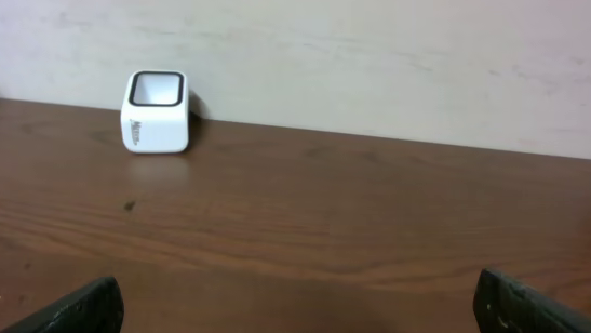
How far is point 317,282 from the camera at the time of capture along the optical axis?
1.048 feet

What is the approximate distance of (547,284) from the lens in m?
0.347

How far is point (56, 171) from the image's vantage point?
1.421 ft

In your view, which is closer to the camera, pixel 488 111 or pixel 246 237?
pixel 246 237

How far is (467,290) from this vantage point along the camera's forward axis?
1.082ft

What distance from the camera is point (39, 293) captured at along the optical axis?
27.9cm

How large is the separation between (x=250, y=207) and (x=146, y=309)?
0.164m

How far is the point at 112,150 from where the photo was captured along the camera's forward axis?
492 mm

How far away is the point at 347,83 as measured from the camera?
0.566 meters

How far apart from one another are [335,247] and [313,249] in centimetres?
2.4

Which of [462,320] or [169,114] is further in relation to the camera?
[169,114]

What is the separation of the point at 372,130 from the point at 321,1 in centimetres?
22.1

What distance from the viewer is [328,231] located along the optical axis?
38.5 centimetres

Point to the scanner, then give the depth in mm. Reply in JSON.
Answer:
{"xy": [155, 111], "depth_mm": 462}

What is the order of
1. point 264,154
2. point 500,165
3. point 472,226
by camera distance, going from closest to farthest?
point 472,226
point 264,154
point 500,165

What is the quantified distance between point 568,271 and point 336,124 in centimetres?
37.1

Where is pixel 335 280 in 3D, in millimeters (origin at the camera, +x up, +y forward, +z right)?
(-106, 324, 37)

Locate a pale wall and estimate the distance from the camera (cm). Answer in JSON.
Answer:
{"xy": [383, 48], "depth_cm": 53.5}

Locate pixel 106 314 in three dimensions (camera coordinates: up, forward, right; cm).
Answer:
(-3.7, 8.6, -4.8)
